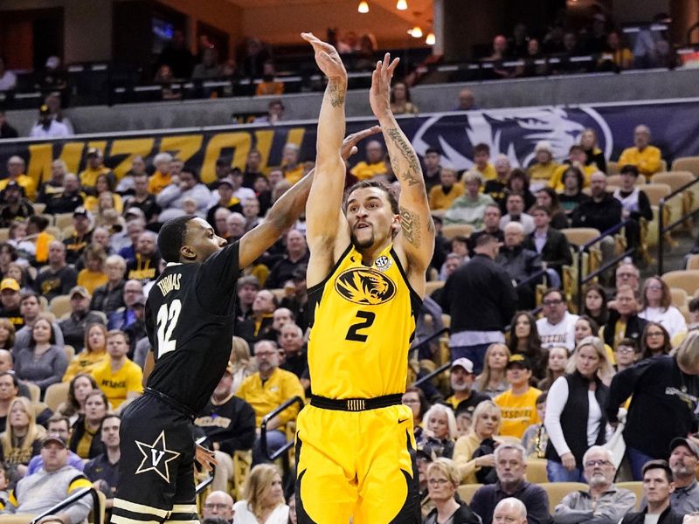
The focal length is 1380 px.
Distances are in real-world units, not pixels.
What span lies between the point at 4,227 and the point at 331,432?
43.7 ft

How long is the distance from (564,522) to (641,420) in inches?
51.3

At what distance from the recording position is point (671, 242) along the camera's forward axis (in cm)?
1614

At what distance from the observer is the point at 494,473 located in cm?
1048

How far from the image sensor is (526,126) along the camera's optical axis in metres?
18.1

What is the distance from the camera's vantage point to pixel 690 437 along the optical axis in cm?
980

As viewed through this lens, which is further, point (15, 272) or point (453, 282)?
point (15, 272)

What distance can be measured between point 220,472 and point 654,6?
15021mm

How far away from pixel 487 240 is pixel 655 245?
3486 mm

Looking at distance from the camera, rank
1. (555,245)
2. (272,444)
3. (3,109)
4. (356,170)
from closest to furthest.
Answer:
(272,444)
(555,245)
(356,170)
(3,109)

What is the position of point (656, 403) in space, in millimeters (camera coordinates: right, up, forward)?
(2258, -1038, 10164)

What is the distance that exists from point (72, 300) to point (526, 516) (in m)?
7.14

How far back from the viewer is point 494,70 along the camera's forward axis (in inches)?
808

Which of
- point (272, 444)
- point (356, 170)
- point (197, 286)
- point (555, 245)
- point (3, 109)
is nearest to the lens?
point (197, 286)

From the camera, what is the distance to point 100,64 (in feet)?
77.0

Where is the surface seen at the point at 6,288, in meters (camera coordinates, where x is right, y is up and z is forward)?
(-3.79, -0.29, 15.28)

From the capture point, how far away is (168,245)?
6754 millimetres

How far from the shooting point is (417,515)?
20.6 ft

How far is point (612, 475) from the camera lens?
9594 mm

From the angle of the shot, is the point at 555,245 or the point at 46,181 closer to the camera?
the point at 555,245

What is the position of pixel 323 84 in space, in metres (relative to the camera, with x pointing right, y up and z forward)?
(-0.40, 2.78, 21.58)

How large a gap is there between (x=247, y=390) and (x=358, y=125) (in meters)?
6.71

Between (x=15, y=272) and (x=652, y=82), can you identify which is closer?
(x=15, y=272)
